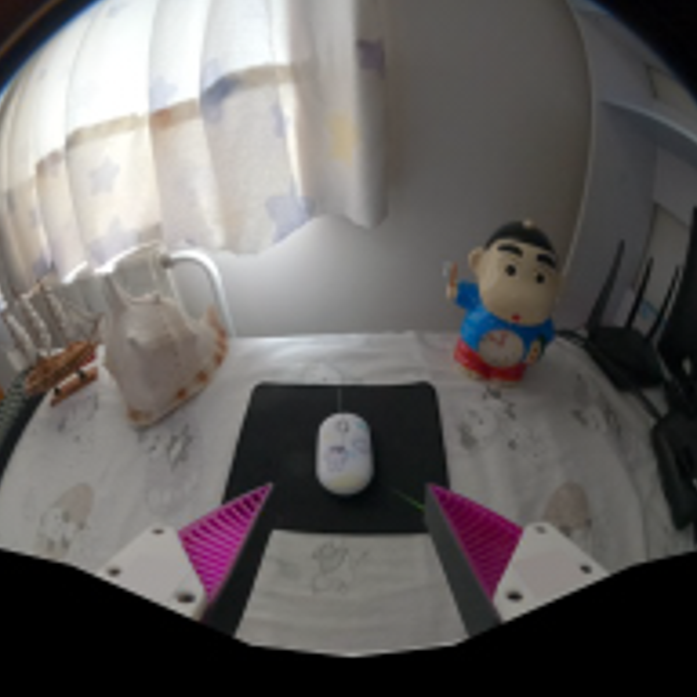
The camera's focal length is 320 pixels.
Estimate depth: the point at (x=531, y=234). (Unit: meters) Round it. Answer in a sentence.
Along the camera's viewing axis, the point at (x=531, y=234) is 0.31 m out.
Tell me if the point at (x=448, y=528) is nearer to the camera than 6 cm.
Nope.
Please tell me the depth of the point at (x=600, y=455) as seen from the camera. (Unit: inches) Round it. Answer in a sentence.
Along the camera's viewing axis, the point at (x=600, y=455) is 13 in out.
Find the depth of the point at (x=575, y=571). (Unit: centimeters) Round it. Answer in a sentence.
The depth of the point at (x=575, y=571) is 6 cm.
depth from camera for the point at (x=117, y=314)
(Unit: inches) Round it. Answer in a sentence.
The camera is separated from the point at (x=117, y=314) by 13 in.
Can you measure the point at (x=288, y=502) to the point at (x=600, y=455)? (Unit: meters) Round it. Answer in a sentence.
The point at (x=288, y=502) and the point at (x=600, y=455) are 0.42 m apart.
